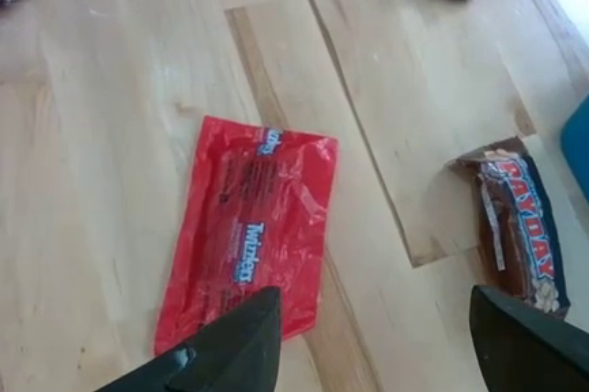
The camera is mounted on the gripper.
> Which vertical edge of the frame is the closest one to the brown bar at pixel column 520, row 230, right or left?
right
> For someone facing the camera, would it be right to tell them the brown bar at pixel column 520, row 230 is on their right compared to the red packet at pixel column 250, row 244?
no
